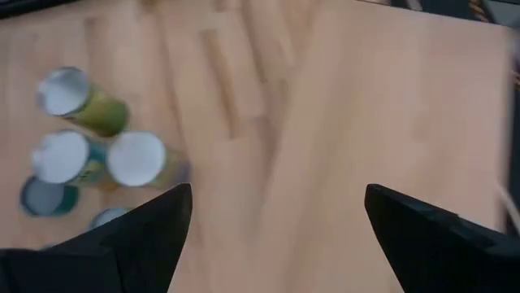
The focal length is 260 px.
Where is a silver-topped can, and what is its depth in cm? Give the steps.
Location: (145, 163)
Endpoints: (146, 185), (149, 133)
Span in the image = √((149 - 146)² + (185 - 133)²) = 52 px
Actual span ≈ 6.1 cm
Depth = focal length · actual span / span in the image = 260 · 6.1 / 52 = 30.5 cm
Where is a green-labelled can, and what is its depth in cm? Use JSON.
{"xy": [73, 100], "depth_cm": 32.7}
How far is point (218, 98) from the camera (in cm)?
42.3
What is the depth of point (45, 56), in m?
0.461
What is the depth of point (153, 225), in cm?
7.2
